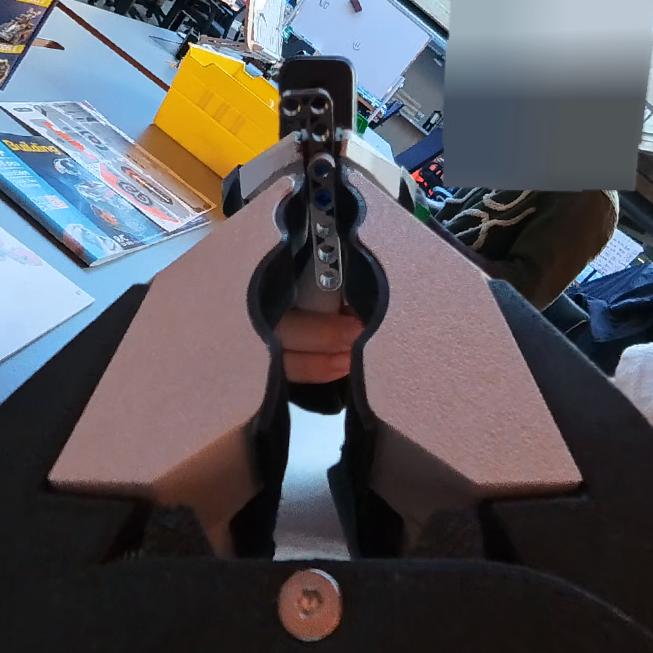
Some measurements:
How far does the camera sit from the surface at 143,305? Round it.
approx. 9 cm
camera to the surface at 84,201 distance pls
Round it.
approx. 37 cm
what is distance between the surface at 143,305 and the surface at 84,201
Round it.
approx. 32 cm
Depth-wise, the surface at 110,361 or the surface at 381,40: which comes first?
the surface at 110,361
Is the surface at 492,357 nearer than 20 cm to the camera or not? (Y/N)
Y
